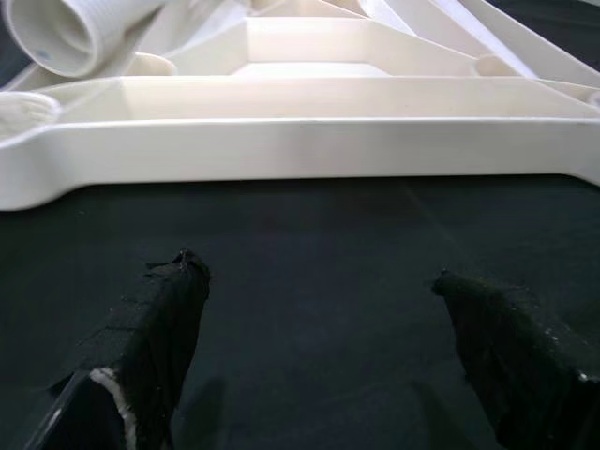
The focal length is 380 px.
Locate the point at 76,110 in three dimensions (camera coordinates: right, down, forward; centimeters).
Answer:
(-11.2, -5.7, 18.8)

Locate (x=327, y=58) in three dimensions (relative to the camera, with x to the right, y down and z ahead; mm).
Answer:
(20, -134, 308)

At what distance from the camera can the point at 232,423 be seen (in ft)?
0.403

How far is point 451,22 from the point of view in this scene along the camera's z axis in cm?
29.0

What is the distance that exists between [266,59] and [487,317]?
0.905 feet

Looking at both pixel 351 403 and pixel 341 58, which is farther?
pixel 341 58

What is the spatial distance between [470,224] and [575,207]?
0.210ft

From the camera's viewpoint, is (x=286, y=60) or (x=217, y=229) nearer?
(x=217, y=229)

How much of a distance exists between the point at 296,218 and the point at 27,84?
0.533ft

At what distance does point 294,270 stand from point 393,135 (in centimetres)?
8.1

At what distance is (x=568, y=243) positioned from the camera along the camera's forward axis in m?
0.186

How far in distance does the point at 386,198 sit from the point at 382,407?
0.107 m

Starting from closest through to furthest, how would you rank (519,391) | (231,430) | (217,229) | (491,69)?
1. (519,391)
2. (231,430)
3. (217,229)
4. (491,69)

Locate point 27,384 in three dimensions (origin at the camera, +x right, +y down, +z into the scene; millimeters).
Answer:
(-91, 53, 126)

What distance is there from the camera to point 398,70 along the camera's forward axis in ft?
0.949

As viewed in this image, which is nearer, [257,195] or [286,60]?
[257,195]

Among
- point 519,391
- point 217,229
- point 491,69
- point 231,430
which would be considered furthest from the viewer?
point 491,69

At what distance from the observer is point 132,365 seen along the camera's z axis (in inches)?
2.45

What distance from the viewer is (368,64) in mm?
307

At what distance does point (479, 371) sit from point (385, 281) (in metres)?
0.084

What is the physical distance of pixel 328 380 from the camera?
5.32 inches

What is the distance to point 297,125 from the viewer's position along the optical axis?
0.578 ft

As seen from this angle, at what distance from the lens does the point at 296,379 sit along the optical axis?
134mm
